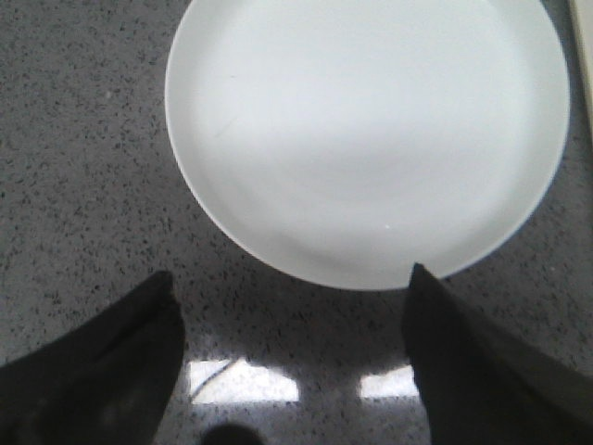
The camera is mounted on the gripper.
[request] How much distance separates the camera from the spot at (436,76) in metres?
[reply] 0.230
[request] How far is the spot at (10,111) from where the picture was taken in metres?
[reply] 0.245
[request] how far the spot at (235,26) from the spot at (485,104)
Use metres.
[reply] 0.133
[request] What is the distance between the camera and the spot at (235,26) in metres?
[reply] 0.239
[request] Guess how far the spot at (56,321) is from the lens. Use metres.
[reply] 0.220
